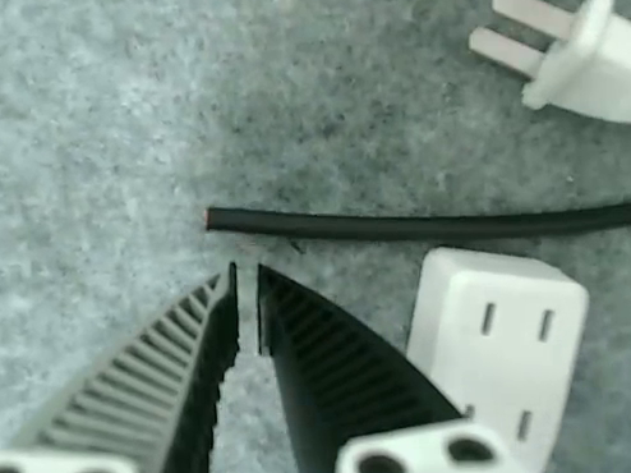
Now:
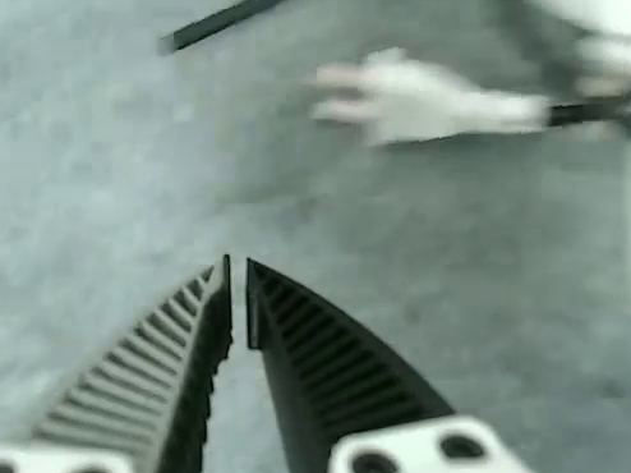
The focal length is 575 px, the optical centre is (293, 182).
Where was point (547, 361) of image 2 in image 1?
[606, 384]
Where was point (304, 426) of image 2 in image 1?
on the gripper
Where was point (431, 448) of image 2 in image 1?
on the gripper
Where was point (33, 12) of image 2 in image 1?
out of view
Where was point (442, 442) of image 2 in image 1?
on the gripper
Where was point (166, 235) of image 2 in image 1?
[215, 152]
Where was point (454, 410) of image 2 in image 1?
on the gripper
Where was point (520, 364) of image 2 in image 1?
[577, 383]
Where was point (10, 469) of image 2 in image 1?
on the gripper
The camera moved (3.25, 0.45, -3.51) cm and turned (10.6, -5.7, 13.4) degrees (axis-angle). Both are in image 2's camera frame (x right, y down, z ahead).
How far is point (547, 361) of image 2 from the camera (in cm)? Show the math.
In image 1: (606, 384)
Lens distortion: small
Without the rotation = (606, 384) rotated by (-10.6, 5.7, -13.4) degrees = (772, 431)
Shift in x = 772 − 547 = 225 px
Pixels from centre = 772 − 293 = 479 px
Depth = (focal length × move right − pixels from centre × move ahead) ÷ shift = (575 × 3.25 − 479 × (-3.51)) ÷ 225 = (1868.75 − (-1681.29)) ÷ 225 = 3550.04 ÷ 225 = 15.8 cm
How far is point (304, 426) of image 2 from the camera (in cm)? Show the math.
In image 1: it moves with the camera, so can't triangulate
Depth by eye ≈ 8.3 cm
